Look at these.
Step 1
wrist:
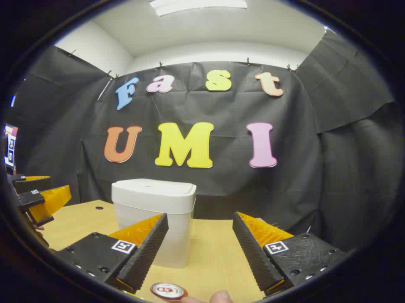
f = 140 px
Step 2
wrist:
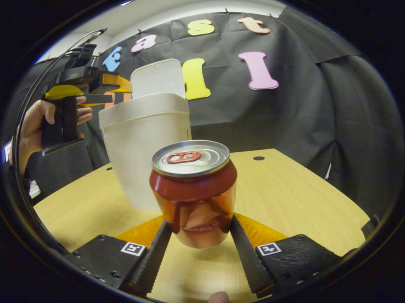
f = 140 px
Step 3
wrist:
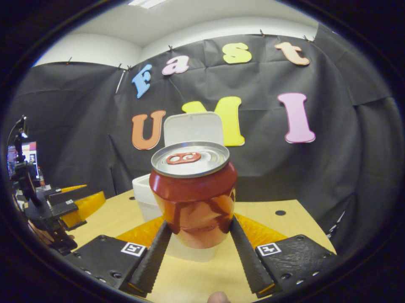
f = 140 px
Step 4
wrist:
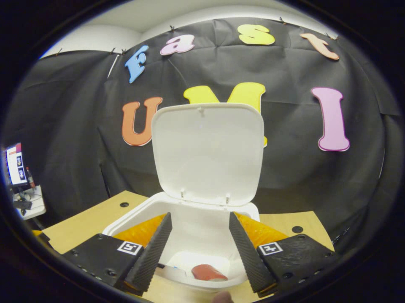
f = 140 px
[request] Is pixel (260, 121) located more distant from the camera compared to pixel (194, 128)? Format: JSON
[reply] {"value": false}
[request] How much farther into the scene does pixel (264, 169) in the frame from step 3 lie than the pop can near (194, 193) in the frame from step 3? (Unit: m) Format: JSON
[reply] {"value_m": 0.545}
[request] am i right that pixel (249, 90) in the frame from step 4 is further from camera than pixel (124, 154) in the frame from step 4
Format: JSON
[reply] {"value": false}
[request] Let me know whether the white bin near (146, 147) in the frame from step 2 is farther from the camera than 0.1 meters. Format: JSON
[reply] {"value": true}
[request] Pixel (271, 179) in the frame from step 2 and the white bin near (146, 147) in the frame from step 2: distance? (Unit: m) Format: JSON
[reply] {"value_m": 0.375}
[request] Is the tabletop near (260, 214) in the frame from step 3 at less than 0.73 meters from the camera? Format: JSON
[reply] {"value": true}
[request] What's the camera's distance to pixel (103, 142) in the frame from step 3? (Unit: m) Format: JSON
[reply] {"value_m": 0.963}
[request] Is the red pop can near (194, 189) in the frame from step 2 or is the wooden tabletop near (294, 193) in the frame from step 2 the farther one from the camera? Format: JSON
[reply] {"value": "wooden tabletop"}
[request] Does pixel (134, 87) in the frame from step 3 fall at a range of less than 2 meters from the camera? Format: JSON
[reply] {"value": true}
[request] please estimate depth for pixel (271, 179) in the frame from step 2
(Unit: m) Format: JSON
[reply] {"value_m": 0.383}
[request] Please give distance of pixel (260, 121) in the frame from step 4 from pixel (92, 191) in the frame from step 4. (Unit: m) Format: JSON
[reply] {"value_m": 1.205}
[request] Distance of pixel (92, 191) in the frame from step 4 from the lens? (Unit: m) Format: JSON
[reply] {"value_m": 0.764}
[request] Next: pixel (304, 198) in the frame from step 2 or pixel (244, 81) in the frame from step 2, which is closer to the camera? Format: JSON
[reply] {"value": "pixel (304, 198) in the frame from step 2"}
